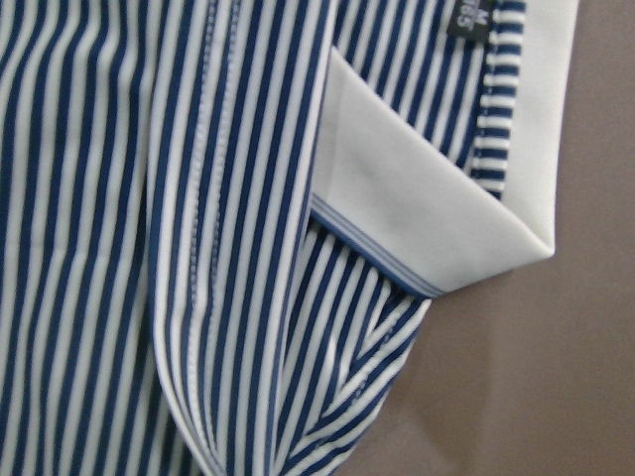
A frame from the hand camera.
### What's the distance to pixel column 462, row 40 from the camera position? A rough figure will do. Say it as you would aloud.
Fifteen centimetres

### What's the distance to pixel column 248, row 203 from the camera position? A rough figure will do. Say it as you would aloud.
Thirteen centimetres

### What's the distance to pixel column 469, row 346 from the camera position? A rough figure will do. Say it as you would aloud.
Sixteen centimetres

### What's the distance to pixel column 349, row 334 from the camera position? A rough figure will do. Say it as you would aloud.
Fifteen centimetres

